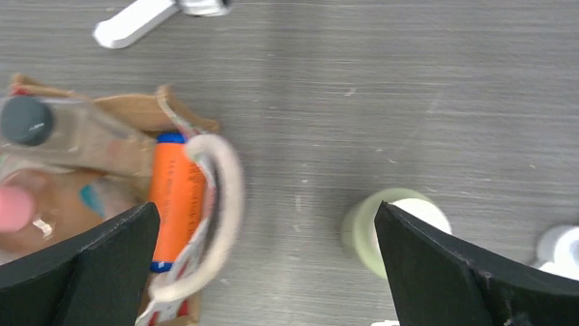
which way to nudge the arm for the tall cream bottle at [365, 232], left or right right
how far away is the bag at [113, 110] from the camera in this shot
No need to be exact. The camera is 312 millimetres from the bag at [113, 110].
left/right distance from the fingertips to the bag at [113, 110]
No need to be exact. 128 millimetres to the left.
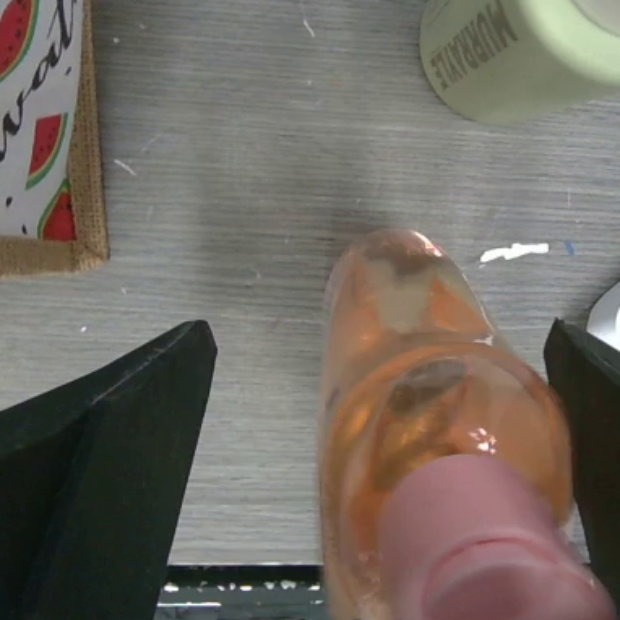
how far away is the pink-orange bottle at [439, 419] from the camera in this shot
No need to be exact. The camera is 96 millimetres from the pink-orange bottle at [439, 419].
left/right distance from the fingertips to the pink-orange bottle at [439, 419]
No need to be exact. 10 millimetres to the right.
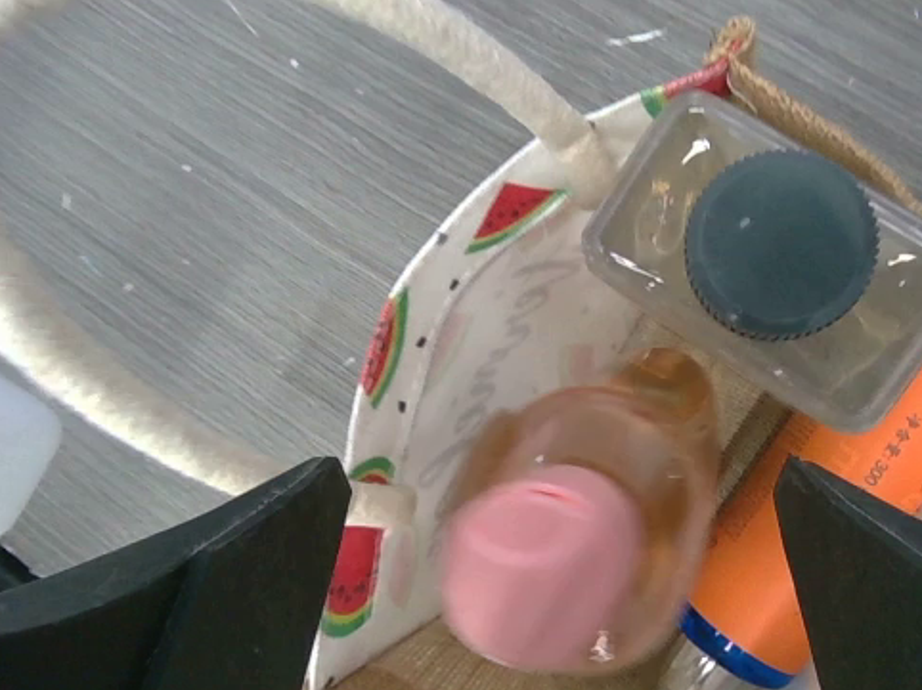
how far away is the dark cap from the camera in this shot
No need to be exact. The camera is 134 millimetres from the dark cap.
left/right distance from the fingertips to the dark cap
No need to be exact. 40 millimetres to the right.
